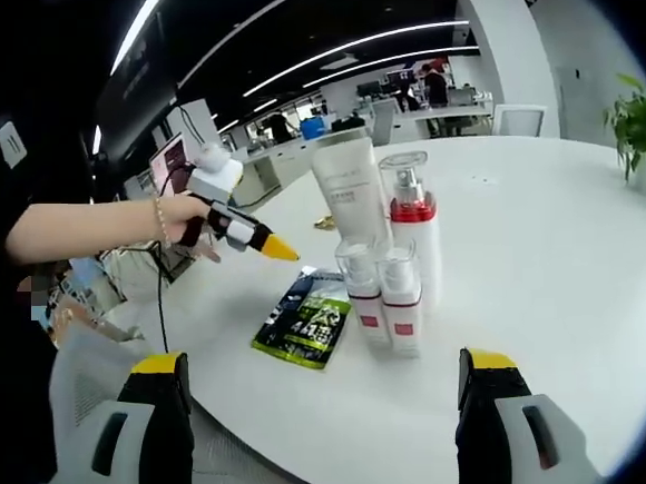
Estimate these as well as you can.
proximity winner the point at (x=426, y=144) vs the point at (x=349, y=275):
point at (x=349, y=275)
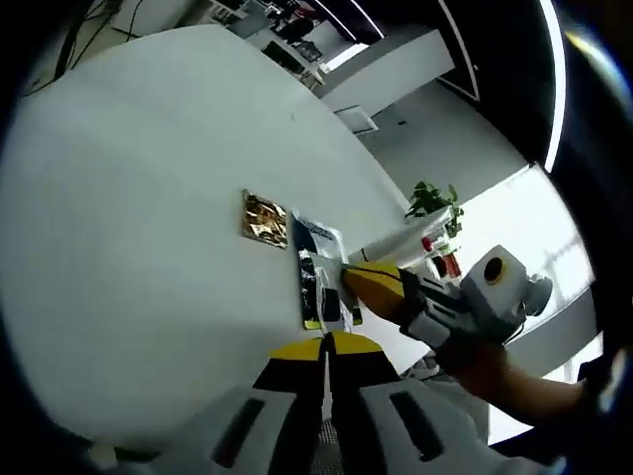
proximity winner the point at (x=278, y=102) vs the point at (x=373, y=154):
point at (x=278, y=102)
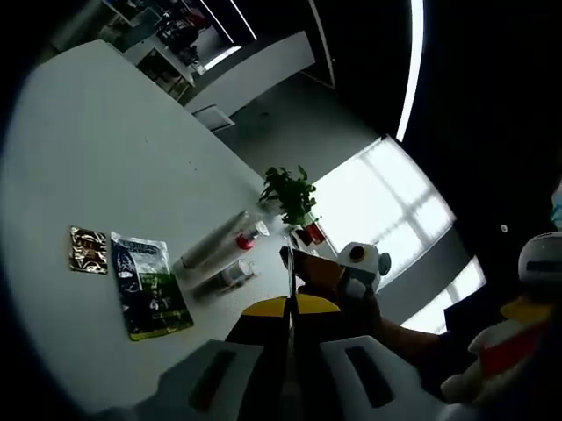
proximity winner the point at (x=213, y=277) vs the point at (x=268, y=243):
point at (x=213, y=277)
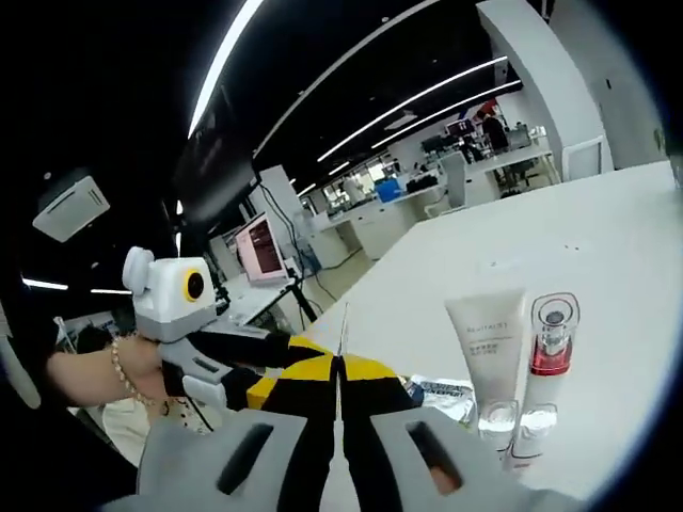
proximity winner the point at (x=290, y=112) vs the point at (x=457, y=344):
point at (x=457, y=344)
